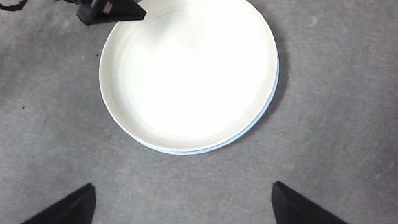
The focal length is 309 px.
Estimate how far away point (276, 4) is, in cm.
38.9
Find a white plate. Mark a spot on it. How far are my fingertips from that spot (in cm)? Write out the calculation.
Where the fingertips would meet: at (185, 193), depth ≈ 12.3 cm
White plate: at (188, 65), depth ≈ 37.8 cm
Ahead = object depth − fingertip depth = 37.8 − 12.3 = 25.5 cm
Right of the fingertips ≈ 0.5 cm
Down from the fingertips ≈ -9.5 cm
Straight-line distance = √(ahead² + right² + down²) = √(25.5² + 0.5² + (-9.5)²) = 27.2 cm
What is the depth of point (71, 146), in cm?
38.6
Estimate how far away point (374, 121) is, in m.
0.316
